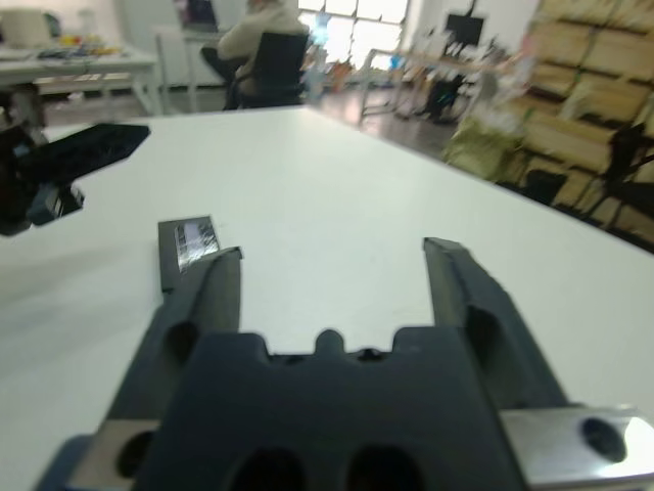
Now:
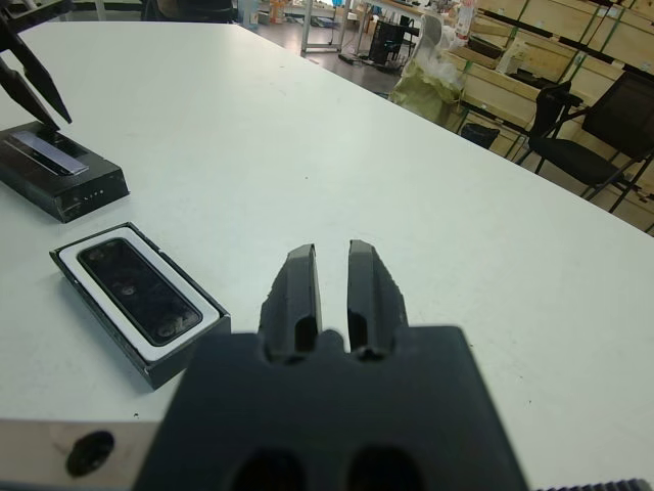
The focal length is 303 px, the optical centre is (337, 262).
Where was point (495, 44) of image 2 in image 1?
[556, 91]
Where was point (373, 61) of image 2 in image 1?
[428, 116]
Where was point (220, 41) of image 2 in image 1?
[289, 124]
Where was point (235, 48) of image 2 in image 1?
[302, 129]
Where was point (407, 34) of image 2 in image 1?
[461, 88]
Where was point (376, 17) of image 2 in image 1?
[430, 77]
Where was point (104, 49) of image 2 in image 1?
[197, 140]
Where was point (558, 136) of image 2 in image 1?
[636, 180]
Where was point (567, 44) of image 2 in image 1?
[637, 85]
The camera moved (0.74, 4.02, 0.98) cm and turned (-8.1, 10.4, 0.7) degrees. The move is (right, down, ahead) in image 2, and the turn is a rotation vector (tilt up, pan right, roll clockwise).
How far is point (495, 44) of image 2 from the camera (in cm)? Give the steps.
Same point in image 1: (556, 91)
Lens distortion: small
Corrected for the turn = (556, 91) rotated by (8.1, -10.4, -0.7) degrees = (494, 50)
Disparity in y = 50 − 44 = 6 px, too small to triangulate
Depth by eye ≈ 232.6 cm
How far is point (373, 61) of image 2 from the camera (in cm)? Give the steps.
Same point in image 1: (428, 116)
Lens distortion: small
Corrected for the turn = (428, 116) rotated by (8.1, -10.4, -0.7) degrees = (373, 65)
Disparity in y = 65 − 61 = 4 px, too small to triangulate
Depth by eye ≈ 392.5 cm
